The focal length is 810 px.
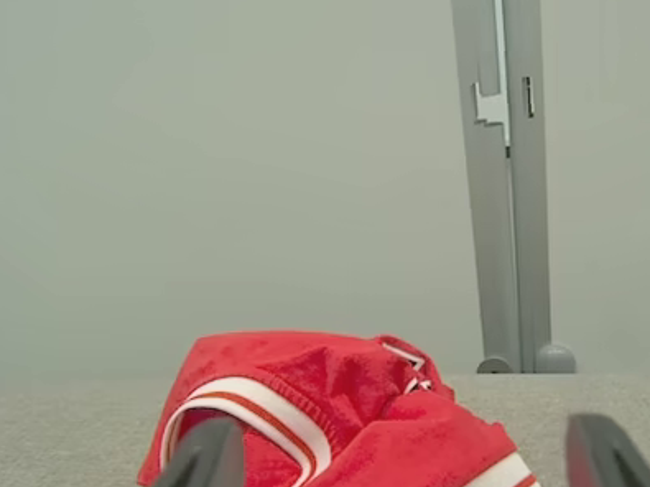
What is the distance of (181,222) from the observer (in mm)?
869

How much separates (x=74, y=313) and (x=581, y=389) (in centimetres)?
65.5

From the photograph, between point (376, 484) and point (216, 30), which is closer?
point (376, 484)

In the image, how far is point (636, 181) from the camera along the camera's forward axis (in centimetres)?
73.4

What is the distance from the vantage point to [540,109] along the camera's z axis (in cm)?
74.2

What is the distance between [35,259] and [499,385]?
63.5 centimetres

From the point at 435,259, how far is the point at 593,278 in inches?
6.02

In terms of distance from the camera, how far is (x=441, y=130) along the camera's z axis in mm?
766

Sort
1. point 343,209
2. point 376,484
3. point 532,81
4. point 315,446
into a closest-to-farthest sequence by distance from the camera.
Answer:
1. point 376,484
2. point 315,446
3. point 532,81
4. point 343,209

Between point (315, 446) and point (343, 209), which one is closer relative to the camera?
point (315, 446)

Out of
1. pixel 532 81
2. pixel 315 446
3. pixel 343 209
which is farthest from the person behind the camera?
pixel 343 209

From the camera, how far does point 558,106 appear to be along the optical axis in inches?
29.03

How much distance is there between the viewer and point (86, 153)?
2.882 ft

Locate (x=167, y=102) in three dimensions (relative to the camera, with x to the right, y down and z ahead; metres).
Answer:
(-0.153, -0.133, 0.836)

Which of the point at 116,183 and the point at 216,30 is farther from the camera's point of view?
the point at 116,183

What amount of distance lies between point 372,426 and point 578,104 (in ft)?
1.751

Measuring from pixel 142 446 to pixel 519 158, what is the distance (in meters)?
0.458

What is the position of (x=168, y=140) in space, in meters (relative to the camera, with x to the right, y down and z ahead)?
(-0.154, -0.099, 0.847)

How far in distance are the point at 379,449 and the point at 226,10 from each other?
0.608 meters

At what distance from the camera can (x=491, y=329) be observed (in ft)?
2.642

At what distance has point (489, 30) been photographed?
0.733m

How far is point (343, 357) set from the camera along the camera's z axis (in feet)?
0.973

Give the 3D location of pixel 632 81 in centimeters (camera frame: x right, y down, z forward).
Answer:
(26.5, -13.8, 71.3)
